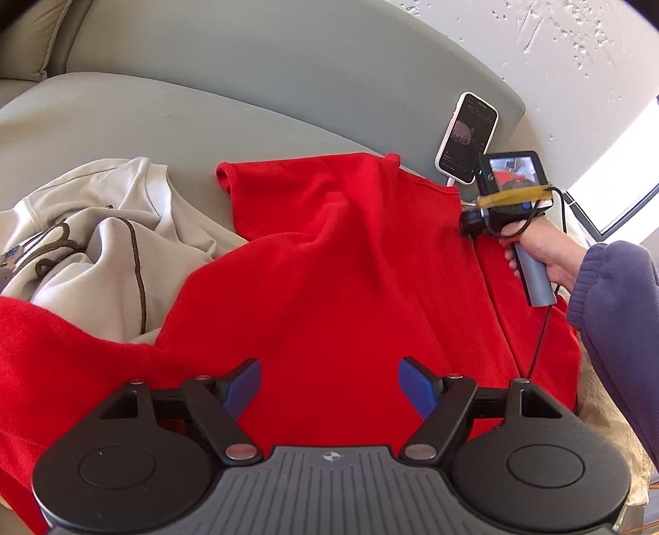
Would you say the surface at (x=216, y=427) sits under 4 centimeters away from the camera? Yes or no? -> no
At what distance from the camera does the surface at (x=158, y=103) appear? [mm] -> The surface at (x=158, y=103) sits about 299 millimeters away.
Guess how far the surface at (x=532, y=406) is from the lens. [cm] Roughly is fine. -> It's about 8 centimeters away.
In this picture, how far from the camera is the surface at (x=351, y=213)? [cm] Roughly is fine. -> Close to 30 centimeters.
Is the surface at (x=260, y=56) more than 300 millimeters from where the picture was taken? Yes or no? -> yes
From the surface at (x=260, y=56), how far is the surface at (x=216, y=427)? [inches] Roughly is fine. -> About 20 inches, straight-line.
